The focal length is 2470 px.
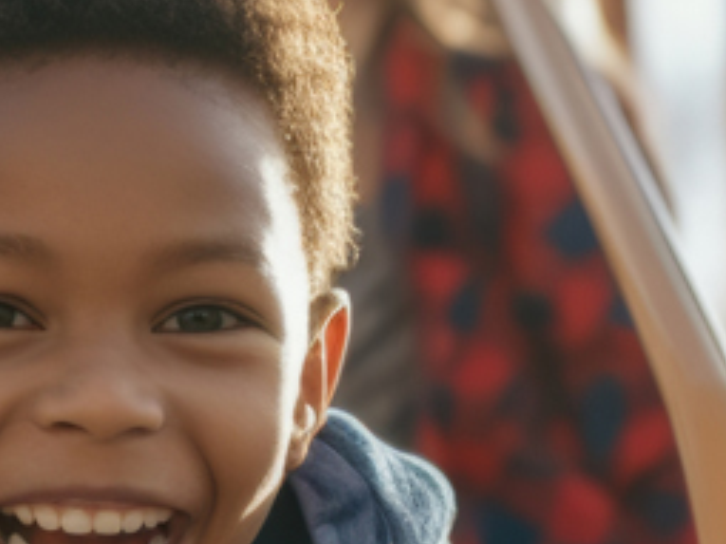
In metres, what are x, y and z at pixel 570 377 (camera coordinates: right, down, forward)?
(0.18, 0.09, 2.30)

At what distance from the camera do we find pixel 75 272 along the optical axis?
1.13 m

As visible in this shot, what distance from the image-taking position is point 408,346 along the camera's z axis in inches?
90.7

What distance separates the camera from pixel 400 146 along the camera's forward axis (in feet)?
7.60

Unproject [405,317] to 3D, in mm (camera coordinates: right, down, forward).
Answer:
(34, 41, 2309)

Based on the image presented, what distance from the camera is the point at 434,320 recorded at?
230 cm

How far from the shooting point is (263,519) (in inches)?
49.7

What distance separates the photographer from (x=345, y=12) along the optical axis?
2.31 m

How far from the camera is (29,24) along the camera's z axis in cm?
117

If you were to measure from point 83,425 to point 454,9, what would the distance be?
4.30 ft

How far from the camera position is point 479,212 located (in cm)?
232

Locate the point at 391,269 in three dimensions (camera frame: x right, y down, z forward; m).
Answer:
(0.02, 0.00, 2.31)

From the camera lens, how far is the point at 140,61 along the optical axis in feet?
3.83

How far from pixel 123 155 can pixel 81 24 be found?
73 millimetres

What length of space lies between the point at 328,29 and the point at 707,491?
0.38 meters

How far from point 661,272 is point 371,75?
0.83 m

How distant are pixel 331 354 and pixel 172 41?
0.22 m

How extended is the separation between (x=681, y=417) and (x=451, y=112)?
0.86 m
